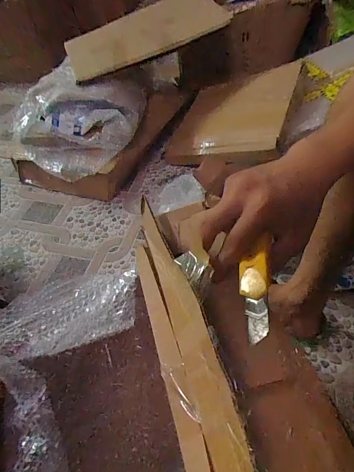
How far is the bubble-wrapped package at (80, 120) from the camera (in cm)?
90.5
